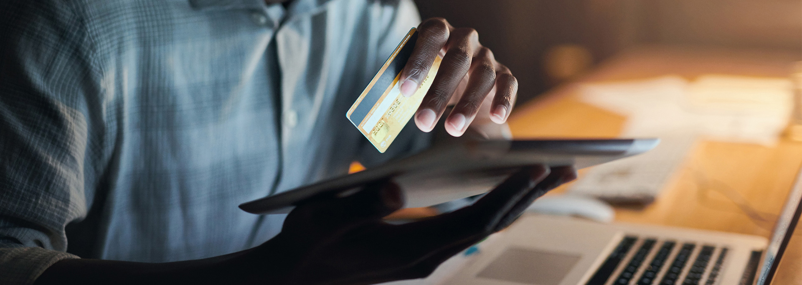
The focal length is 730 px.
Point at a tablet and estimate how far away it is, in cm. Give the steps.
Pixel: (458, 171)
Edges: (240, 206), (657, 139)
Size in the image = √((657 - 240)² + (206 - 139)²) = 422 px
True size ≈ 26.5 cm
Depth = focal length · true size / size in the image = 730 · 26.5 / 422 = 45.8 cm
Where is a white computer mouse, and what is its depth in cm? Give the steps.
Pixel: (573, 207)
Edges: (531, 203), (614, 211)
Size in the image = √((614 - 531)² + (211 - 203)²) = 83 px
True size ≈ 9.2 cm
Depth = focal length · true size / size in the image = 730 · 9.2 / 83 = 80.9 cm
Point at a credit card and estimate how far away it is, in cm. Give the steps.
Pixel: (389, 99)
Edges: (368, 139), (416, 30)
Size in the image = √((416 - 368)² + (139 - 30)²) = 119 px
True size ≈ 8.2 cm
Depth = focal length · true size / size in the image = 730 · 8.2 / 119 = 50.3 cm
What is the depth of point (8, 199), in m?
0.53
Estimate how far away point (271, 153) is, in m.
0.79
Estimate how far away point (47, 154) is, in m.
0.55
